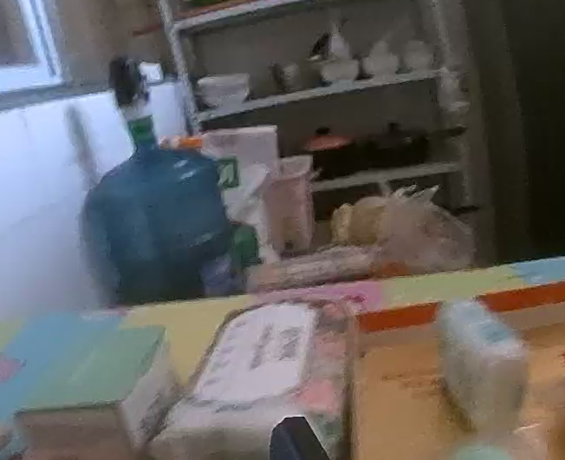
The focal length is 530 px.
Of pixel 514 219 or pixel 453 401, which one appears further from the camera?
pixel 514 219

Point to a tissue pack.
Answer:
[250,403]

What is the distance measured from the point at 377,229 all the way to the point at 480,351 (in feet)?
3.146

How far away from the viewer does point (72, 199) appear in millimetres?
961

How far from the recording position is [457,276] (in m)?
0.476

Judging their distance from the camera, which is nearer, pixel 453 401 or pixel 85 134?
pixel 453 401

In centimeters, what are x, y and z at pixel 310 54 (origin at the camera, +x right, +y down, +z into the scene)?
(14.4, -72.1, 214.6)

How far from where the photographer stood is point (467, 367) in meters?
0.260

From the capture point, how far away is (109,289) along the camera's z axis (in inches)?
41.35

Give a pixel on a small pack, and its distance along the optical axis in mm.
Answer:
(485, 358), 243 mm

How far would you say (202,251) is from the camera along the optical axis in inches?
40.87

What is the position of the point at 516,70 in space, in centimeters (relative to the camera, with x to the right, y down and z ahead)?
(83.0, -54.2, 165.9)

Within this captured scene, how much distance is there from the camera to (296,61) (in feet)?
7.093

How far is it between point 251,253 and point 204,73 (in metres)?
1.165

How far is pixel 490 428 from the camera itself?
248mm

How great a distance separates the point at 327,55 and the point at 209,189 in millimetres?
1089

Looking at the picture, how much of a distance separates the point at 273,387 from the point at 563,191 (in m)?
1.830

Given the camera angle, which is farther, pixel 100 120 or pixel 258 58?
pixel 258 58

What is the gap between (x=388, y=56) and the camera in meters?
1.875
